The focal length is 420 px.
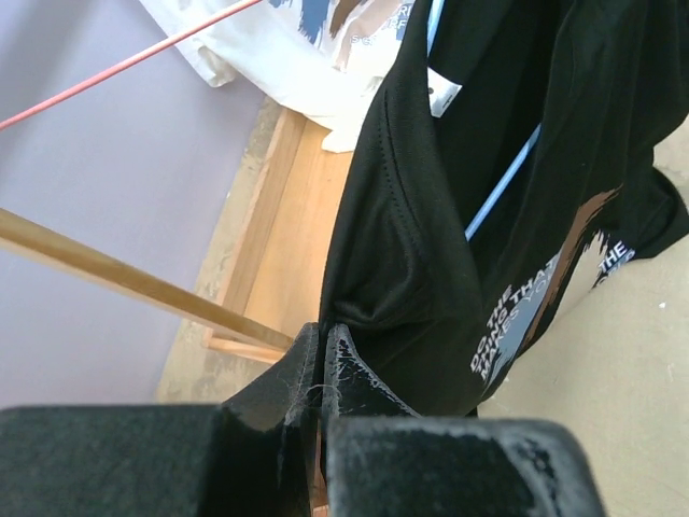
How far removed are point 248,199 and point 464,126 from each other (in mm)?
537

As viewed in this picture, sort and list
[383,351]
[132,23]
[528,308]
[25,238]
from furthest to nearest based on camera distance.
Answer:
[132,23] → [528,308] → [25,238] → [383,351]

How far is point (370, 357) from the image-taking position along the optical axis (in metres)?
0.165

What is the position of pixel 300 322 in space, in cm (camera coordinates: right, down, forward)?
(-6.4, 7.9, 54.8)

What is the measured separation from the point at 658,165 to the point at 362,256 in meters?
0.460

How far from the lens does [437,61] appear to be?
170 millimetres

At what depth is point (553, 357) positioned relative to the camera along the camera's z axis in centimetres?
42.0

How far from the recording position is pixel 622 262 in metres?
0.414

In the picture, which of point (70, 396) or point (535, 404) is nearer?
point (535, 404)

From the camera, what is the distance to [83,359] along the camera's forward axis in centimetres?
52.1

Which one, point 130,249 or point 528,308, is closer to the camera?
point 528,308

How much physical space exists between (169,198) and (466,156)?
52.4 cm

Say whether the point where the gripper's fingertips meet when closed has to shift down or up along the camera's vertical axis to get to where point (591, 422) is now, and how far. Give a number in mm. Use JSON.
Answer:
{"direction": "down", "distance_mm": 125}

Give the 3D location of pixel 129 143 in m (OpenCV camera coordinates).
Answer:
(-0.295, -0.158, 0.557)

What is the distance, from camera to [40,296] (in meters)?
0.474

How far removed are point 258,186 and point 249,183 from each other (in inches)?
3.82

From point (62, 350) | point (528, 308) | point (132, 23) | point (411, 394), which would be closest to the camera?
point (411, 394)

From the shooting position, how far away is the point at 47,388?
487 mm

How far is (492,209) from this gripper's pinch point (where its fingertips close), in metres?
0.130

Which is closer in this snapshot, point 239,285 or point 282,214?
point 239,285

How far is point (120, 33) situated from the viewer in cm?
53.2

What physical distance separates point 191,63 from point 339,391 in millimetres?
659

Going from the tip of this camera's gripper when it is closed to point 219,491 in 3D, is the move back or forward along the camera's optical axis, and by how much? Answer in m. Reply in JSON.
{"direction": "back", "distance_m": 0.112}

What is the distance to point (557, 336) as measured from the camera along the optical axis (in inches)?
16.76

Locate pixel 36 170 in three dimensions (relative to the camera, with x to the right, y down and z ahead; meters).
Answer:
(-0.351, -0.102, 0.462)

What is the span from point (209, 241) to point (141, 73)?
25.8 centimetres

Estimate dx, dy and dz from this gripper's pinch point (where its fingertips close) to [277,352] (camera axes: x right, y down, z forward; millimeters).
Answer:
(-76, 80, 336)
